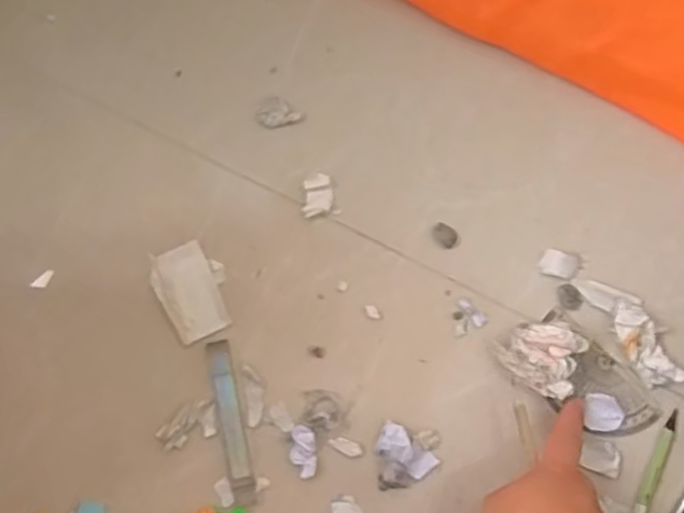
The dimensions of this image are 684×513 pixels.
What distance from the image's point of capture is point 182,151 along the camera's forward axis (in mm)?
495

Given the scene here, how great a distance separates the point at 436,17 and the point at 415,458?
344 millimetres

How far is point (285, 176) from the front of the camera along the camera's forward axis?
496 millimetres

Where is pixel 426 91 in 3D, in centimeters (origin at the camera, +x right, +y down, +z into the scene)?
(6.6, -13.1, 52.4)

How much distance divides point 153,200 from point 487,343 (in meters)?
0.265

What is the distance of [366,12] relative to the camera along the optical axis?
0.539 m

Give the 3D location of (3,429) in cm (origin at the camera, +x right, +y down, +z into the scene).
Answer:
(-23.8, 12.2, 45.3)

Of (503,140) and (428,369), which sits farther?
(503,140)

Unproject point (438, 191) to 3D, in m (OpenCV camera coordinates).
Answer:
(0.073, -0.049, 0.502)

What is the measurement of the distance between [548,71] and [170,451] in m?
0.406

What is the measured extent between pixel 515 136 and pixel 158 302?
29.9cm

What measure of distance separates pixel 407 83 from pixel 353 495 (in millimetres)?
312

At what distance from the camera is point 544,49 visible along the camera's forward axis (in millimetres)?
520

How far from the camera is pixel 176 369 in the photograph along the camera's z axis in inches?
18.03

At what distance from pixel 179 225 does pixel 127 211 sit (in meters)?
0.040

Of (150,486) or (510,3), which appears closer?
(150,486)

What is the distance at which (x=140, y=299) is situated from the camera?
469 millimetres

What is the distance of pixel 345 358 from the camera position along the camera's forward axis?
469 millimetres

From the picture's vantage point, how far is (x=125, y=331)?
1.527ft

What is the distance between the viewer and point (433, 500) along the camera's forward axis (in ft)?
1.482

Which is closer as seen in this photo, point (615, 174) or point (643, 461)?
point (643, 461)
